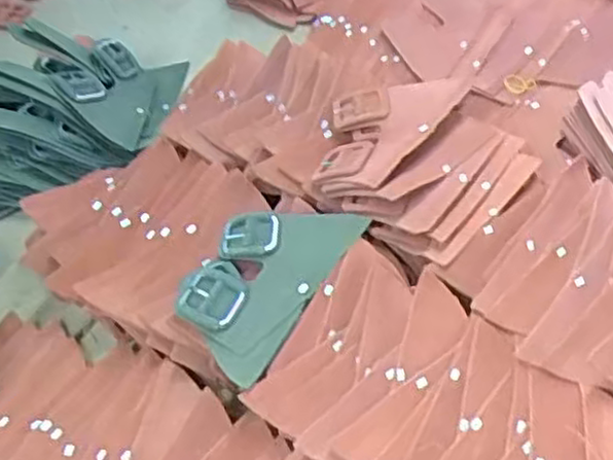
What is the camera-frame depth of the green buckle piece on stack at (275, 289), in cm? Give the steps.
Edges: (361, 215), (237, 388)
Physical span across the line of sight ≈ 17.0 cm
Span in pixels = √((361 − 237)² + (388 − 215)²) = 213 px
Focal length ≈ 770 px
Depth = focal length × physical span / span in pixels = 770 × 17.0 / 213 = 61.5 cm
